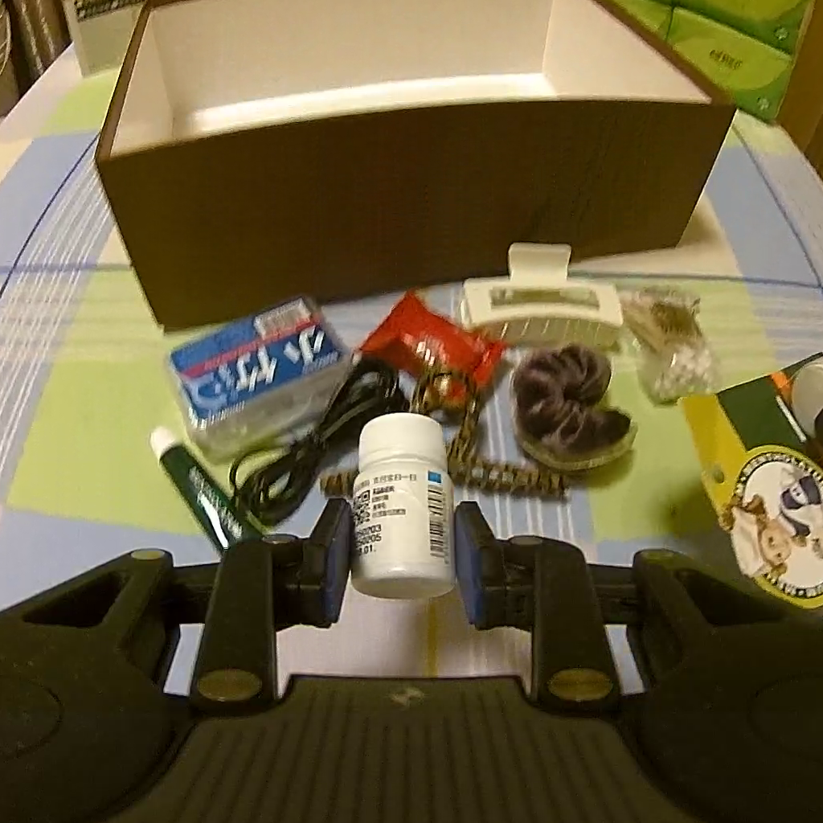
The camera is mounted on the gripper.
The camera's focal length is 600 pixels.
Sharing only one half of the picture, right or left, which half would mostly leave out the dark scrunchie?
left

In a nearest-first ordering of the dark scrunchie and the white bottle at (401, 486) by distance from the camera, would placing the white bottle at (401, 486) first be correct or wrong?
correct

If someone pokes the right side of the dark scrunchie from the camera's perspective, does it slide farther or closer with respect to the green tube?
closer

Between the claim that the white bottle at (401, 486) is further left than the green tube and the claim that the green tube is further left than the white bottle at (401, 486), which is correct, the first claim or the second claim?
the second claim

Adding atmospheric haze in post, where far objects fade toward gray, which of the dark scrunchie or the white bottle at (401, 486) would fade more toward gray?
the dark scrunchie

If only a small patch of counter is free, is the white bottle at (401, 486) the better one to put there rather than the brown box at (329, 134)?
yes

